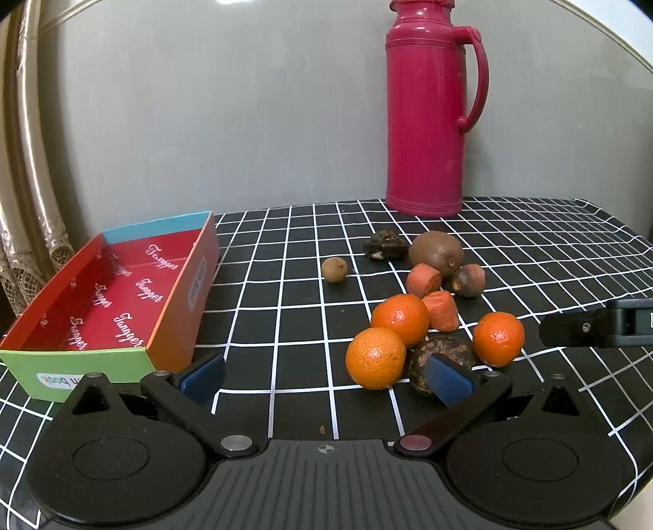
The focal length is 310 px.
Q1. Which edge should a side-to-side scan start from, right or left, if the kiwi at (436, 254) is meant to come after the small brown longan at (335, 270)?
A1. left

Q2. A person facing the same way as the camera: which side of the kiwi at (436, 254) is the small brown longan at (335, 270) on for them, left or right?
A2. left

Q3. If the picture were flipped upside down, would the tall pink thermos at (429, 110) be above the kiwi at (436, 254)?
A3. no

